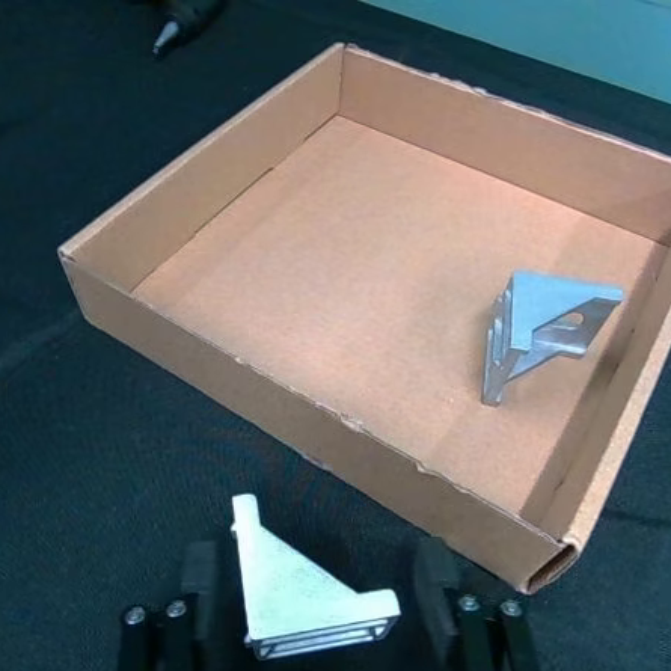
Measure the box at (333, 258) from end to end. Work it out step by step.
Physical span ≈ 20.0 cm
Endpoints: (149, 180), (650, 394)
Span in the image = √((650 - 149)² + (394 - 180)²) = 545 px
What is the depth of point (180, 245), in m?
0.276
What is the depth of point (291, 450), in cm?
21.8
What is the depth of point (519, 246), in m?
0.283
